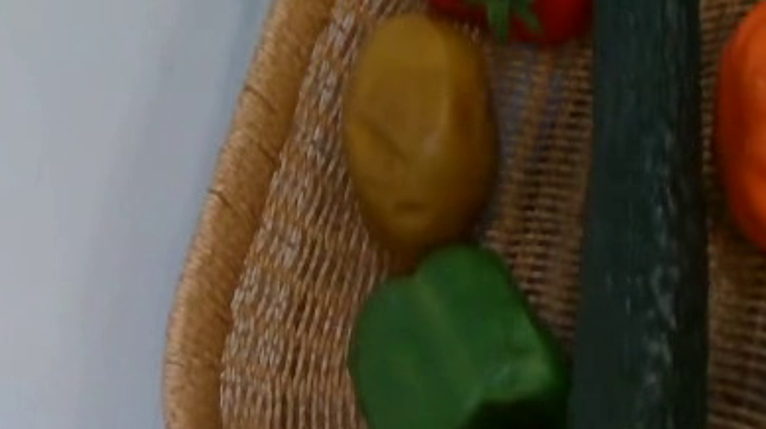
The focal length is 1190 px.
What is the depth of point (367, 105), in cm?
42.9
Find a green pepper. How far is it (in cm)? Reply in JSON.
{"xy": [457, 370], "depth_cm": 36.5}
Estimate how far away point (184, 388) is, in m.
0.407
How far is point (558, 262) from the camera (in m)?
0.440
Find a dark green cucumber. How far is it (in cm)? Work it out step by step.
Position in the image: (642, 337)
Edge pixels: (582, 271), (708, 279)
Apparent size = √((708 - 582)² + (279 - 271)²) = 126 px
True size ≈ 3.7 cm
Distance = focal length · true size / apparent size = 1190 · 3.7 / 126 = 34.9 cm
